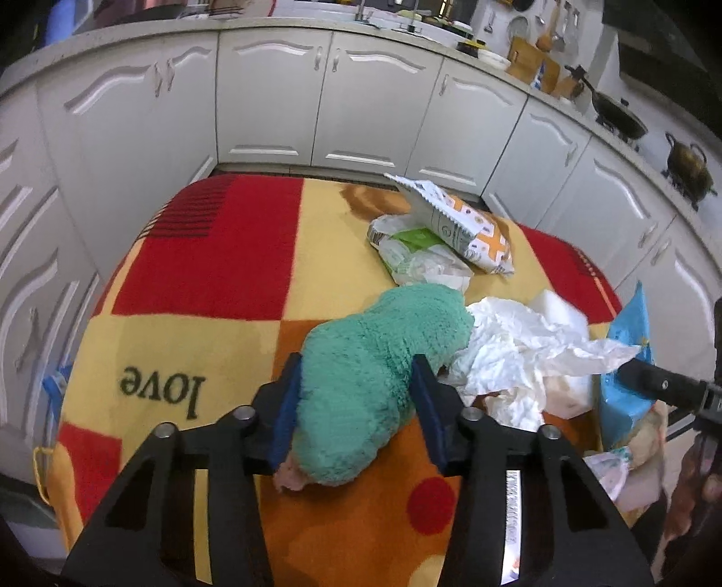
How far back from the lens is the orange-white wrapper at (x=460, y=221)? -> Approximately 14.6 cm.
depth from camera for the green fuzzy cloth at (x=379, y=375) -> Approximately 10.3 cm.
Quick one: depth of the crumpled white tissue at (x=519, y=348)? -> Approximately 13.9 cm.
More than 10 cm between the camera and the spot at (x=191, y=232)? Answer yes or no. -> Yes.
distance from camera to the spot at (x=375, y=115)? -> Approximately 100.6 cm.
